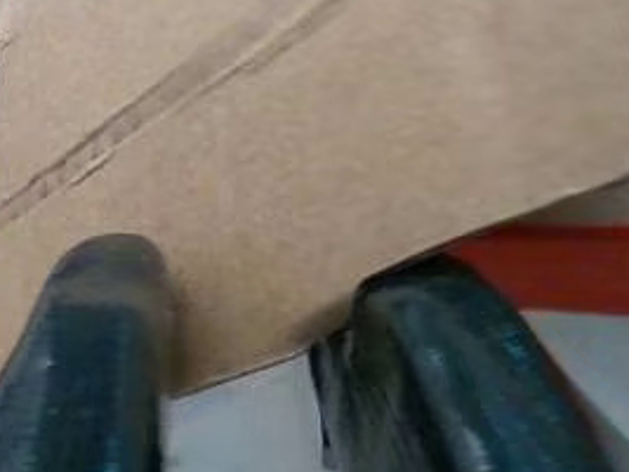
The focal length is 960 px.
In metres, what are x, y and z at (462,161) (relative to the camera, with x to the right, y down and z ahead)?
(0.012, -0.006, 0.082)

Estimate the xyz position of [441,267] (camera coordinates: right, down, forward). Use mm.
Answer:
(9, 3, 75)

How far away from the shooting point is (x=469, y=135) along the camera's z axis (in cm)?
8.3

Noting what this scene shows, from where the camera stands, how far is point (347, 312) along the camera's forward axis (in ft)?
0.267

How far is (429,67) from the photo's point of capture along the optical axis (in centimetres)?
8.9

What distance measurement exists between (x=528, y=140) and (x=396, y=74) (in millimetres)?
17

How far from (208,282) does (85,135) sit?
40mm

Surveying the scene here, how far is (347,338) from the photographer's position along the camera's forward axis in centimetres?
8.0

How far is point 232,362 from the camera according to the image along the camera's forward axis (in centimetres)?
9.1

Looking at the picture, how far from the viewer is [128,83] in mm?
127

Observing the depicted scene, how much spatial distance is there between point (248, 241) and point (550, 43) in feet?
0.107

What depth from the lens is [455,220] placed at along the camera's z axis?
80 millimetres

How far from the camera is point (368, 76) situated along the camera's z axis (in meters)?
0.094

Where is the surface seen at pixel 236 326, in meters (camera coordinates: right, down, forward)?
(-0.007, 0.009, 0.092)

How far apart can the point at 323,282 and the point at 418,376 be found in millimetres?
20

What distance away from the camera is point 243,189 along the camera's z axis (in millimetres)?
100

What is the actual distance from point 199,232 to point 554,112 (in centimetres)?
3.9
